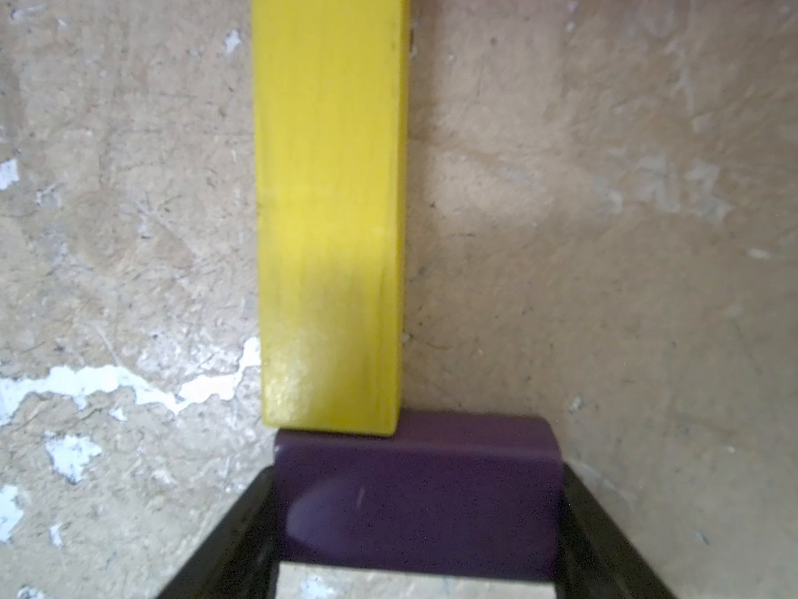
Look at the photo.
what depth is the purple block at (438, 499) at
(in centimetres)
It's roughly 8 cm from the lens.

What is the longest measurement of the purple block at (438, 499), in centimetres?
It's 6 cm long.

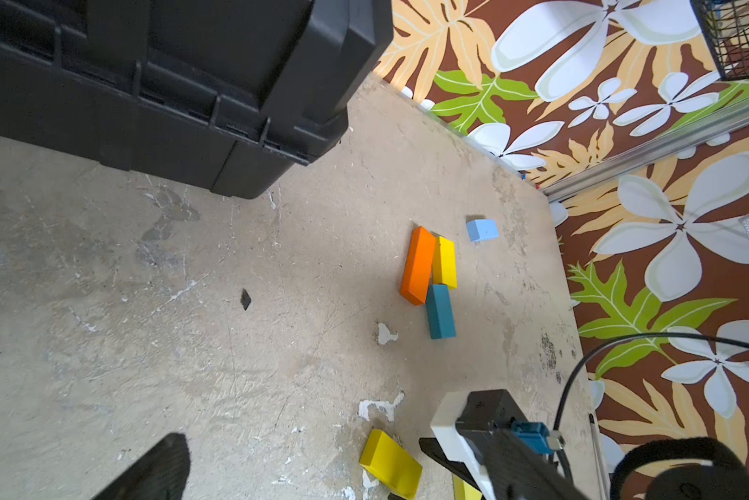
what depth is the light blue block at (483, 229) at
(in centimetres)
It's roughly 47 cm from the lens.

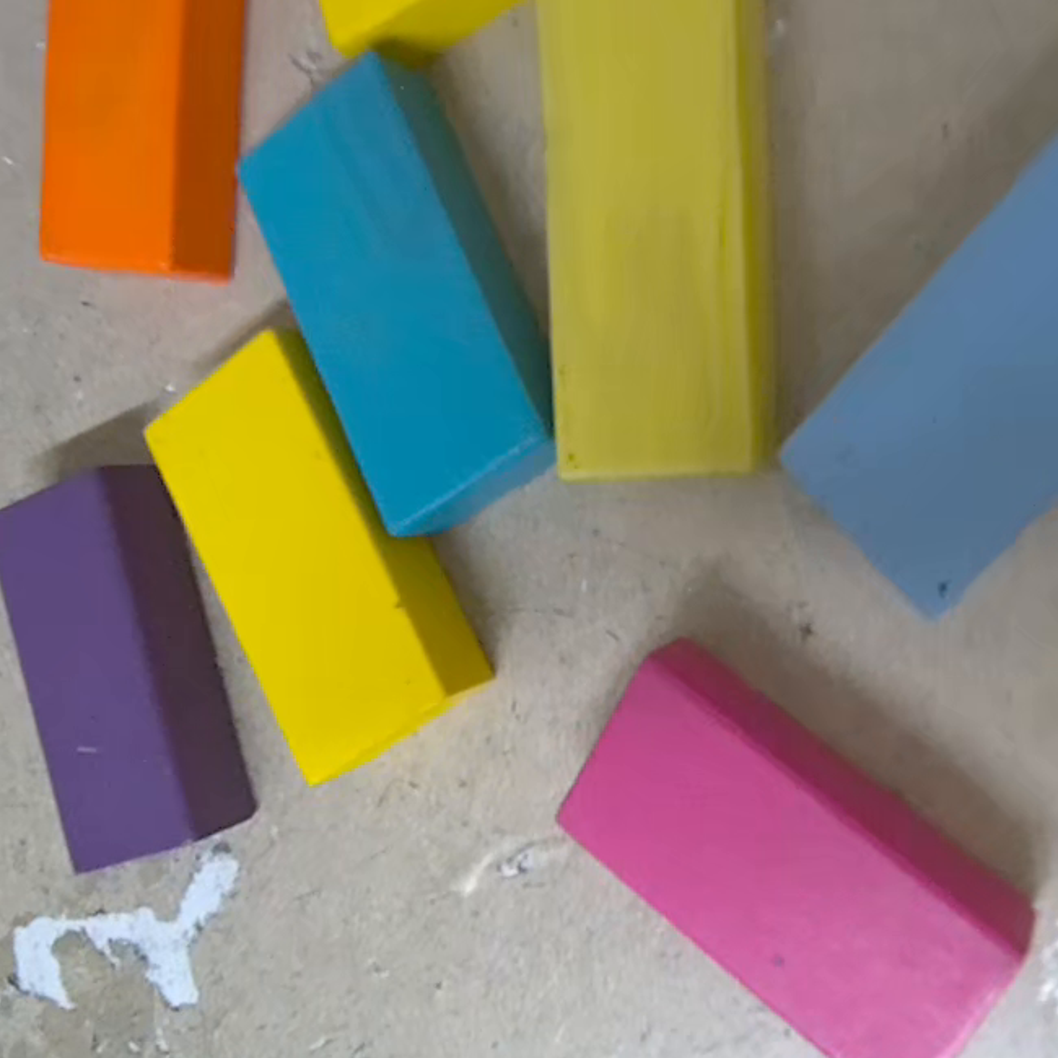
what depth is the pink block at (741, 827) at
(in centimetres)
It's roughly 15 cm from the lens.

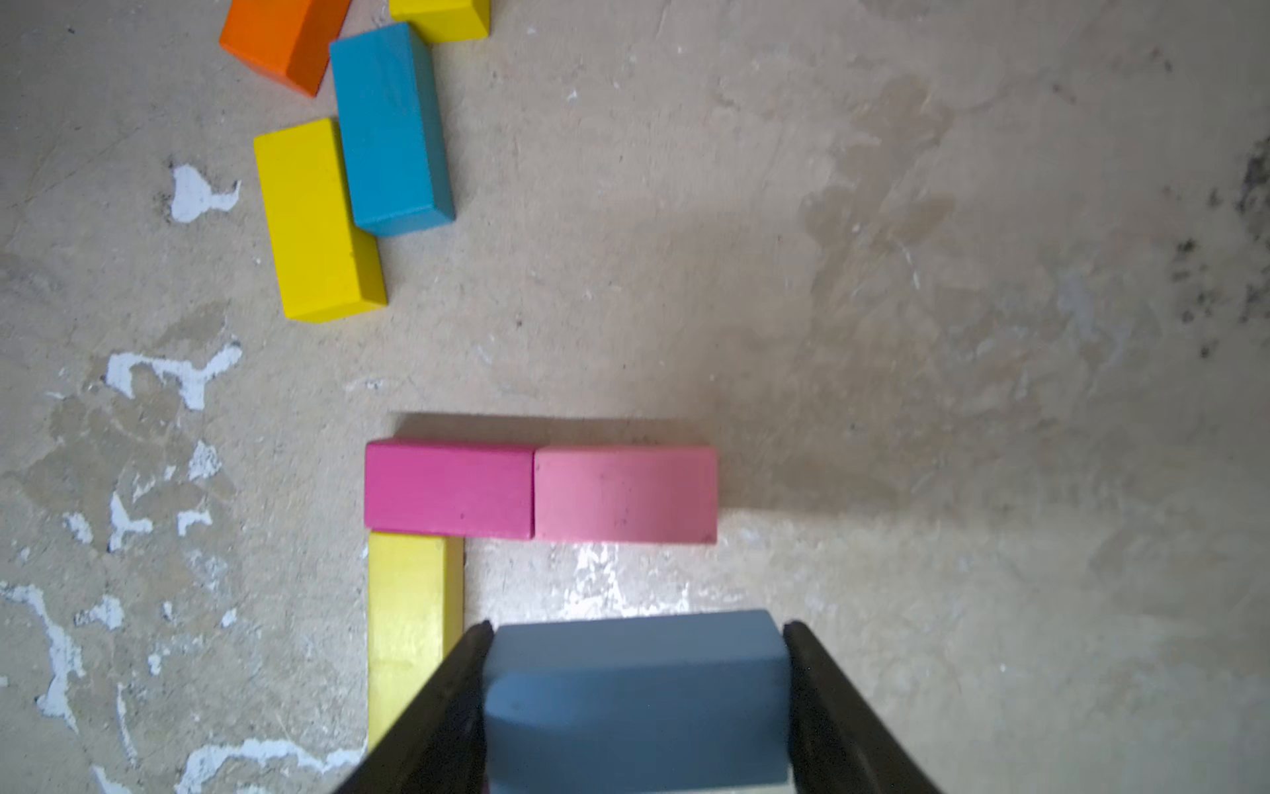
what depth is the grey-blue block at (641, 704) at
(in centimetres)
It's roughly 8 cm from the lens.

